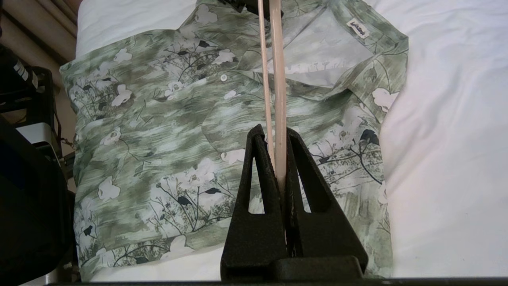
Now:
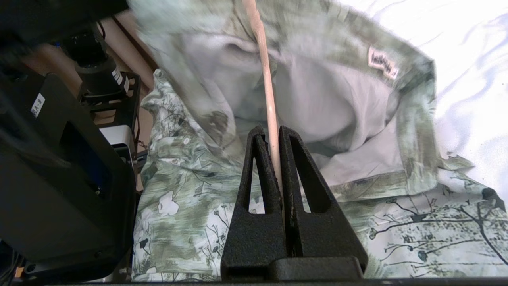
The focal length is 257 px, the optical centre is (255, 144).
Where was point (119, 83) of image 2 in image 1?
[25, 79]
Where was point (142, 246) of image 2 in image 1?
[87, 233]
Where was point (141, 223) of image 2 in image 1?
[81, 214]
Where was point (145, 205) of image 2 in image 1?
[83, 195]
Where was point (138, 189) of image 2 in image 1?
[70, 187]
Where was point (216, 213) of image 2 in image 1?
[158, 185]
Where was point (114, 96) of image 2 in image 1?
[21, 93]
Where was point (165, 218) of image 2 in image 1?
[108, 202]
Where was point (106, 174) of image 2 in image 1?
[31, 173]
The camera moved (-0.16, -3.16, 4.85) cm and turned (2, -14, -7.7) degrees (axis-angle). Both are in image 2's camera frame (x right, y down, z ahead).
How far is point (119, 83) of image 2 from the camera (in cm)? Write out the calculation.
Same point in image 1: (25, 79)
Lens distortion: small
Corrected for the turn = (25, 79) rotated by (-2, 14, 7.7) degrees = (128, 76)
Disparity in x = 128 − 119 = 9 px, too small to triangulate
Depth ≈ 64.5 cm
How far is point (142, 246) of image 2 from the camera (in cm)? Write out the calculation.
Same point in image 1: (87, 233)
Lens distortion: small
Corrected for the turn = (87, 233) rotated by (-2, 14, 7.7) degrees = (155, 215)
Disparity in y = 215 − 246 = -31 px
Pixels from centre = 215 − 144 = 71 px
Depth = (focal length × move down − pixels from centre × move ahead) / disparity = (257 × (-3.16) − 71 × 4.85) / (-31) = (-812.12 − 344.35) / (-31) = -1156.47 / (-31) = 37.3 cm
